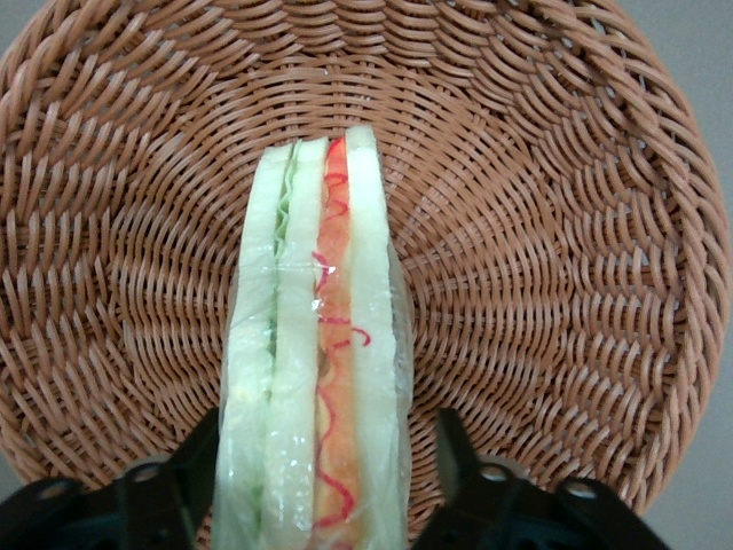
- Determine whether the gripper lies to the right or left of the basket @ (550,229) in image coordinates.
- Left
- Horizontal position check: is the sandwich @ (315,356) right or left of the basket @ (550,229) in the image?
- Left
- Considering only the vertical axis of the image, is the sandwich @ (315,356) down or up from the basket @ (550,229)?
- Down
